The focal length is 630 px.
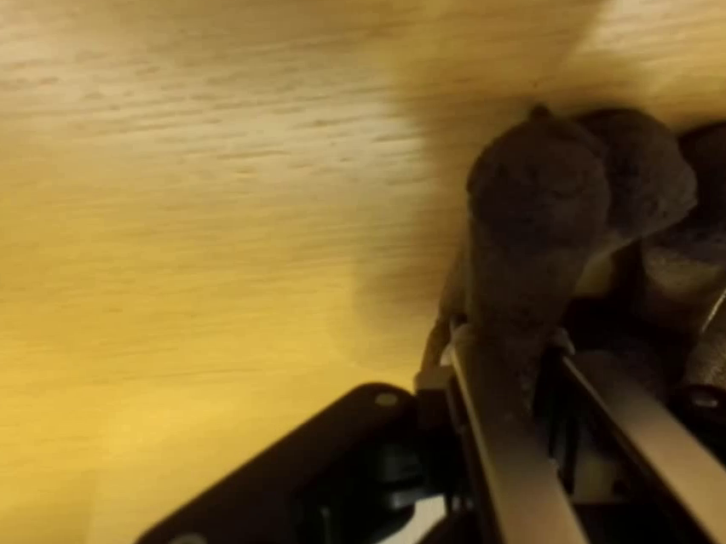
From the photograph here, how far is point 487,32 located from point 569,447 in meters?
0.090

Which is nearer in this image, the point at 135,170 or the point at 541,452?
the point at 541,452

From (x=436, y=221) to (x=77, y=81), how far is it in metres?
0.098

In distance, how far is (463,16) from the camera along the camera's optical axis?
0.425ft

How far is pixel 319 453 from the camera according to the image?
0.328 ft

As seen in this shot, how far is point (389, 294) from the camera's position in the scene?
0.212 meters

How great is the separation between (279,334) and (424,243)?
73 mm

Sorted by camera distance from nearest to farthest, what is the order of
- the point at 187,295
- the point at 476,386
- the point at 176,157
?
the point at 476,386 < the point at 176,157 < the point at 187,295

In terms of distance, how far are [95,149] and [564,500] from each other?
13.7 cm

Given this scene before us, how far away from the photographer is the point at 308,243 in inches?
7.50

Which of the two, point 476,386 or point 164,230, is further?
point 164,230

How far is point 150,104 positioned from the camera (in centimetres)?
15.0

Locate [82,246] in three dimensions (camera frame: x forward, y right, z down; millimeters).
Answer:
(192, -84, -8)

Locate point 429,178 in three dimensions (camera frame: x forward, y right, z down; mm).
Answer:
(168, 18, -25)

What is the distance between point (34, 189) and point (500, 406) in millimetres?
137

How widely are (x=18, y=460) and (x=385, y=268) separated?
245 mm

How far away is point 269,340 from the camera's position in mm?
237

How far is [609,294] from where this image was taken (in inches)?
7.04

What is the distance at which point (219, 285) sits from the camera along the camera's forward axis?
0.684 feet

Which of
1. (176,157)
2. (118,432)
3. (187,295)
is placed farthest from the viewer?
(118,432)

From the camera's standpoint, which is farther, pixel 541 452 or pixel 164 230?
pixel 164 230

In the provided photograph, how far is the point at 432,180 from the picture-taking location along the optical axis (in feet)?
0.553

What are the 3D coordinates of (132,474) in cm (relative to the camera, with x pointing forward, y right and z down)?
(34.7, -12.5, 11.1)
